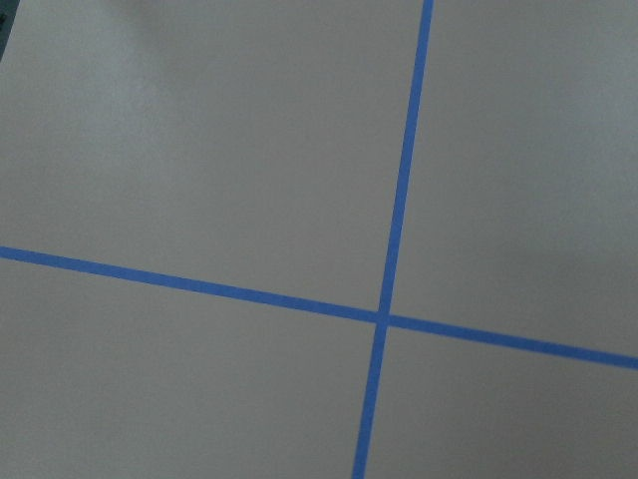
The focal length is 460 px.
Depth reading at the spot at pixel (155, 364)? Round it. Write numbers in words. Thirty-eight centimetres.
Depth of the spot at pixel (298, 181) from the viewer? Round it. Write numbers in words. Forty-two centimetres.
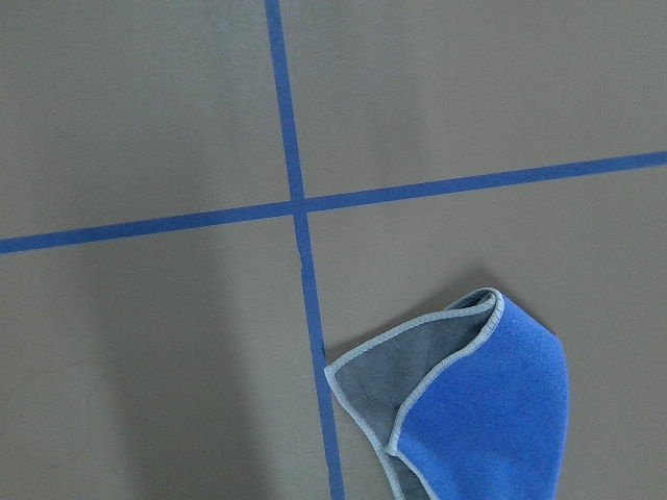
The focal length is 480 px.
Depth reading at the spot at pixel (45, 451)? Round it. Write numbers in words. Thirty-five centimetres.
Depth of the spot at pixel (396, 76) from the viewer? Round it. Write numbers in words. Thirty-five centimetres.
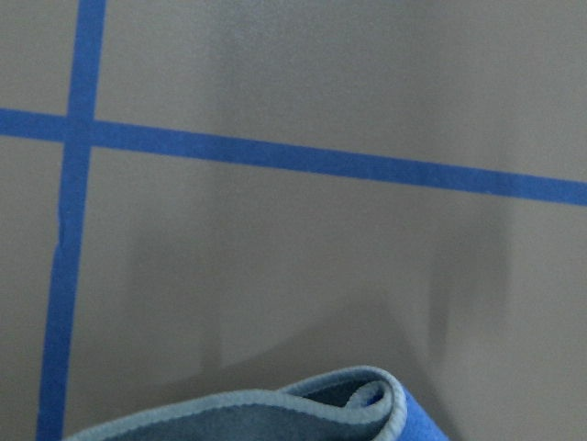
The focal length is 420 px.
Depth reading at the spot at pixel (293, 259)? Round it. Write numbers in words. Eighteen centimetres.
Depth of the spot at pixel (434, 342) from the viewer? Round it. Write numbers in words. Eighteen centimetres.
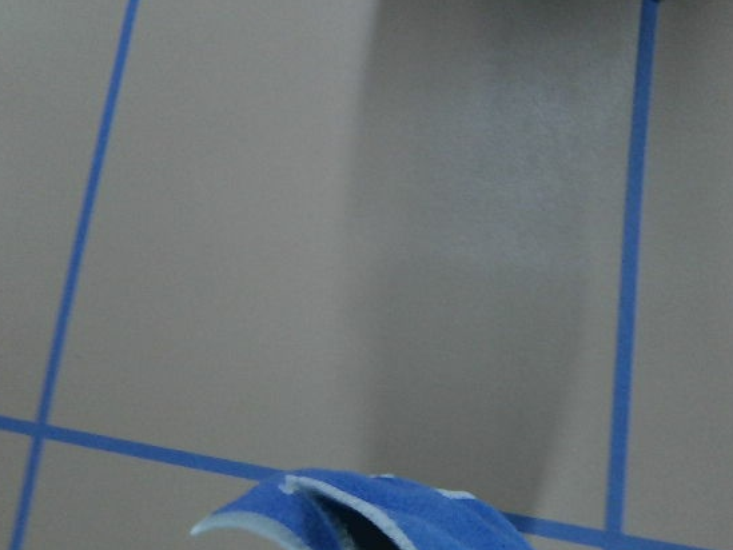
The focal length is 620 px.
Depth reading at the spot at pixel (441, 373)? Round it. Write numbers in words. Forty centimetres.
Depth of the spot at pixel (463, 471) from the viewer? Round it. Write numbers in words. Thirty-nine centimetres.
